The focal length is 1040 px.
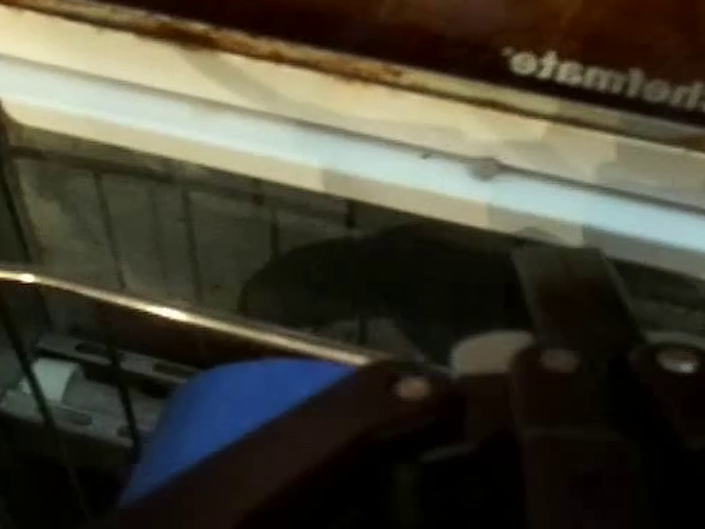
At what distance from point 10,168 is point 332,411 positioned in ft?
0.501

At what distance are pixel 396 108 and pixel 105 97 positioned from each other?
59 mm

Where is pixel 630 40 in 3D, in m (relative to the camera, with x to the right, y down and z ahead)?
(0.053, -0.043, 0.196)

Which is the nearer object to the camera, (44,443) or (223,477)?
(223,477)

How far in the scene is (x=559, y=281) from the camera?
15.3 cm

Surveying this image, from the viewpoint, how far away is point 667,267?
191mm

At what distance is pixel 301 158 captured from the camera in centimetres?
19.7

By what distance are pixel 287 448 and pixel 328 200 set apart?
0.119 m

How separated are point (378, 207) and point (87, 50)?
0.067m

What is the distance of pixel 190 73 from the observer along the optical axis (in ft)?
0.645

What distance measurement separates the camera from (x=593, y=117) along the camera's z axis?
179 millimetres

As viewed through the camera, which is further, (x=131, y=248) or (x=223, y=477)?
(x=131, y=248)

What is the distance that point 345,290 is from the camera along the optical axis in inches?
9.62

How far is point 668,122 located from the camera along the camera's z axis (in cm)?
17.5

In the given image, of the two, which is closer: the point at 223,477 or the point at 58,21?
the point at 223,477

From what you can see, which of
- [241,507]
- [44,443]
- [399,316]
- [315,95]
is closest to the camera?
[241,507]

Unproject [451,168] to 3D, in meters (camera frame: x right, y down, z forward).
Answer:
(0.019, -0.018, 0.194)

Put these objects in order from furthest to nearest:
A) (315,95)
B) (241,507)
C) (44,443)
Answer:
1. (44,443)
2. (315,95)
3. (241,507)

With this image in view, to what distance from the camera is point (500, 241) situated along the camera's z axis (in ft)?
0.705

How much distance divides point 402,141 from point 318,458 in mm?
98

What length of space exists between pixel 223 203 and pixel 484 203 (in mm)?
68

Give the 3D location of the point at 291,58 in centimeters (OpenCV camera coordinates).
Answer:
(-1.1, -3.8, 18.9)

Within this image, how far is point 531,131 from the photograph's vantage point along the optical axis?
183 millimetres
